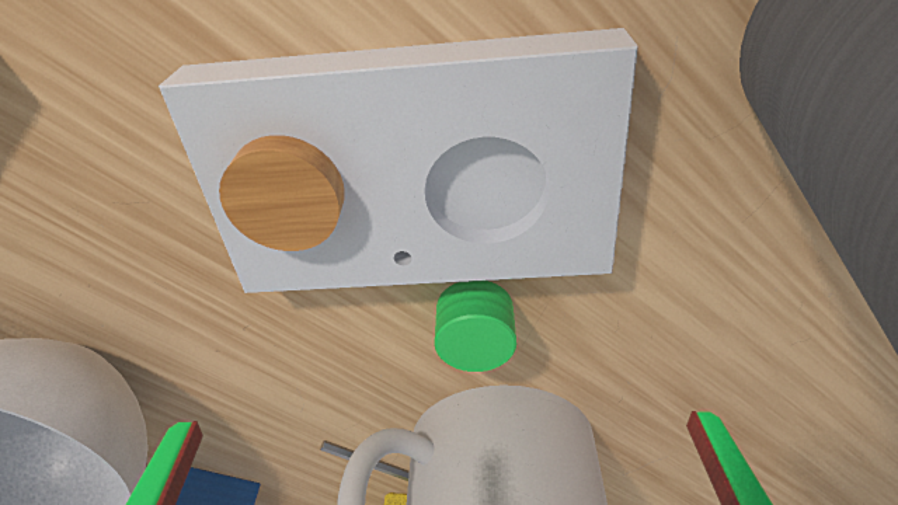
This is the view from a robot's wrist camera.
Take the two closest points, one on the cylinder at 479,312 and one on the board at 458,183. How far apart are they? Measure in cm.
1.2 cm
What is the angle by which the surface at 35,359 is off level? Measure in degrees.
66 deg
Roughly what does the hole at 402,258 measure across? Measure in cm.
0.6 cm
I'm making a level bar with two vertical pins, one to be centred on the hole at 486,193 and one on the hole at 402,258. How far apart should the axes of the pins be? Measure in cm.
3.7 cm
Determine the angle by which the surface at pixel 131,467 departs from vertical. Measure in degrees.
4 deg
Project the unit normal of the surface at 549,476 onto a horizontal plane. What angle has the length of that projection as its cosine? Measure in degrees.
0 deg
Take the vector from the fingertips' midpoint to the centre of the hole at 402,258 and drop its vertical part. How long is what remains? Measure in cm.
3.3 cm
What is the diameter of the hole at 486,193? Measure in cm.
3.7 cm
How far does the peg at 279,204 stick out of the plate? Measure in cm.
0.9 cm
